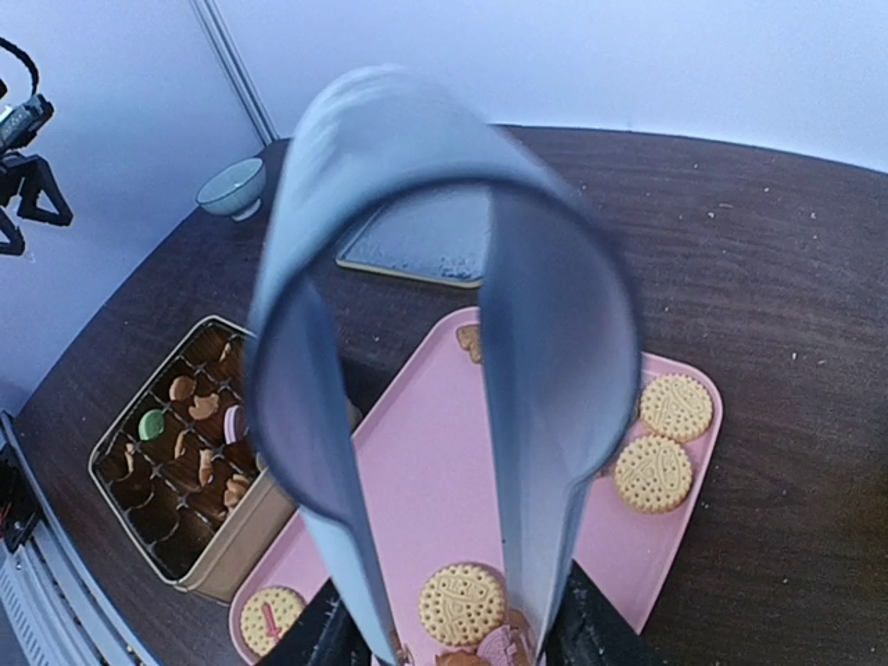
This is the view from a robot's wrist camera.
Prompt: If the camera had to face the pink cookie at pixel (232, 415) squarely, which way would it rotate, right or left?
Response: left

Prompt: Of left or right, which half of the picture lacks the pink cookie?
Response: right

